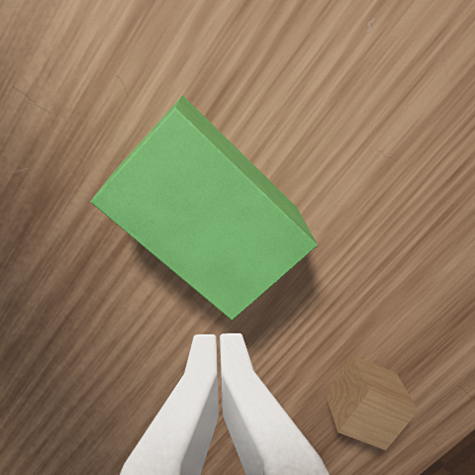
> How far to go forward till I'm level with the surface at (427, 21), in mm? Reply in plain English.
Counting only the direction the gripper points, the surface at (427, 21) is ahead of the jaw tips by 175 millimetres.
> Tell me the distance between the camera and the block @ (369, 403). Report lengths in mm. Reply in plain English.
Relative to the camera, the block @ (369, 403) sits at a depth of 313 millimetres.
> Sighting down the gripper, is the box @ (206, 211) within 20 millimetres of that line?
Yes
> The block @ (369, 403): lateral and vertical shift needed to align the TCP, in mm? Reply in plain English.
In the plane normal to the approach direction, the tool must move to align with the block @ (369, 403) by 107 millimetres right and 141 millimetres down.
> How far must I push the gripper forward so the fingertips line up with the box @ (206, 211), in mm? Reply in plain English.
Counting only the direction the gripper points, the box @ (206, 211) is ahead of the jaw tips by 111 millimetres.
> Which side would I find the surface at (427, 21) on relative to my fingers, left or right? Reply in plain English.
Relative to the gripper, the surface at (427, 21) is on the right.
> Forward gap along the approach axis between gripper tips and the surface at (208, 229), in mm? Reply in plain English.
In the pointing direction, the distance still to close between the jaws and the surface at (208, 229) is 111 millimetres.
